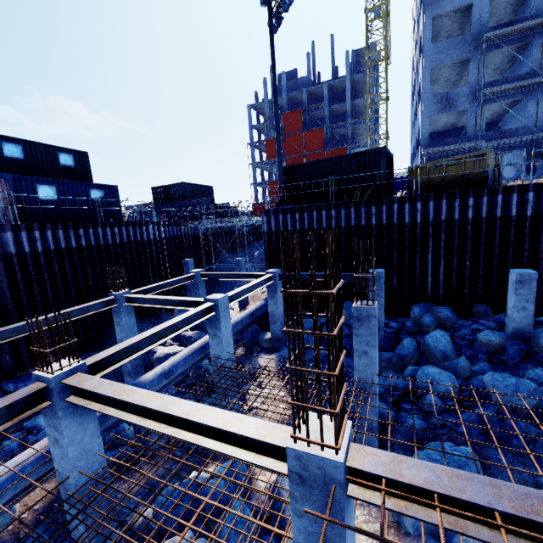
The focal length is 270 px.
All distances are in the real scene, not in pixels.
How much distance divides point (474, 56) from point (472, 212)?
20498 millimetres

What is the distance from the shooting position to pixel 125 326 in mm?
11562

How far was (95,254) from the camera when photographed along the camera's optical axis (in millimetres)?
15047

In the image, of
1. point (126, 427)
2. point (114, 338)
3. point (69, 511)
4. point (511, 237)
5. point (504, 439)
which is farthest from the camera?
point (114, 338)

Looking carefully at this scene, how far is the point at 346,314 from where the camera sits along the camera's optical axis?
14227 millimetres

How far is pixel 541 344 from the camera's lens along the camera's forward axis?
9367mm

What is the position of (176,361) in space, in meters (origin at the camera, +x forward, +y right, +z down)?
(10.35, -3.64, 3.41)

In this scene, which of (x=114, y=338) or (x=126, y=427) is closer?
(x=126, y=427)

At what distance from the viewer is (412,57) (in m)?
37.7

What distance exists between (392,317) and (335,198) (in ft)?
23.6

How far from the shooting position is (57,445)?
5.10 meters

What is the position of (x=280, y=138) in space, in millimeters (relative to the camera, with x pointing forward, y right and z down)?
(15578, 511, -7619)

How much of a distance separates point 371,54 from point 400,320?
38215mm

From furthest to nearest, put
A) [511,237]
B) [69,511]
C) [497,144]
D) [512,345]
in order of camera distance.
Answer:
[497,144], [511,237], [512,345], [69,511]

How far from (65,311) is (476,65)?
33.5 meters

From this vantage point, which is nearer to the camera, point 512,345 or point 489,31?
point 512,345

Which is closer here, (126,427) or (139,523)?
(139,523)

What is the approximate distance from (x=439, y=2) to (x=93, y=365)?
35.1m

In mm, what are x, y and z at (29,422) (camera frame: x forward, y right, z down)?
(9188, -8197, 5096)

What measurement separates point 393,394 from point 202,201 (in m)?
28.1

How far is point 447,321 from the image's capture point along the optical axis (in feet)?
40.3

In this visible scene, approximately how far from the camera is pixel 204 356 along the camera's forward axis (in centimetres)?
1255

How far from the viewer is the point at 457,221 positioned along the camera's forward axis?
12.2m
